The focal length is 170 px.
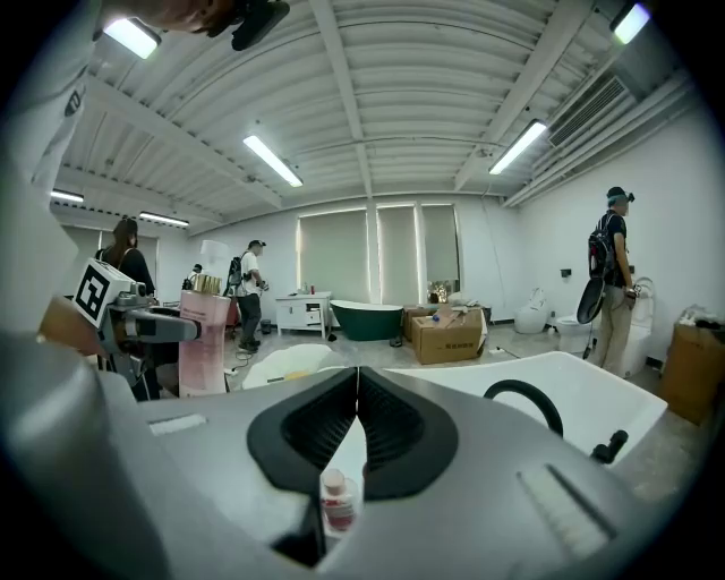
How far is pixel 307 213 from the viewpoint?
3.38m

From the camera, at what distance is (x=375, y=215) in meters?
3.18

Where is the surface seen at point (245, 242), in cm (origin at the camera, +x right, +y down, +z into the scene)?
(-272.0, -97.1, 360.5)

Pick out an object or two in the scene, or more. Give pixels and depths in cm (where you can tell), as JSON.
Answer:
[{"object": "small bottle", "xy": [338, 499]}, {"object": "pink bottle", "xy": [205, 341], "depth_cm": 17.0}, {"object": "open cardboard box", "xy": [448, 337], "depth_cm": 173.0}, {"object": "dark green tub", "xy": [365, 318], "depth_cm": 263.8}]

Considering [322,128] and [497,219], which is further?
[497,219]

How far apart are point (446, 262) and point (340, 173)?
2.48 meters

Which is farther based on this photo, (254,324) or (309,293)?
(309,293)

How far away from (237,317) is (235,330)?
0.29 meters

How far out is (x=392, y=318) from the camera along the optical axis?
267.7 cm

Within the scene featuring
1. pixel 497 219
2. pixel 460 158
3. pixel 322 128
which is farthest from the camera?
pixel 497 219

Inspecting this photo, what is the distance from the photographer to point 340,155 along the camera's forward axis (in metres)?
2.08

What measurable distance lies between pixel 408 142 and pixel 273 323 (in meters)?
4.08

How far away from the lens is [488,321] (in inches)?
103.34

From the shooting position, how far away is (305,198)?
3.09 metres

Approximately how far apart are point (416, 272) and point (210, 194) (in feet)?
13.86

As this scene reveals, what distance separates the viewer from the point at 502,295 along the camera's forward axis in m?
2.74

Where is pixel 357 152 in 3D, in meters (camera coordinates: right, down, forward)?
(-0.018, -1.659, 1.851)

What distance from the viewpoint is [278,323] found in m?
3.03
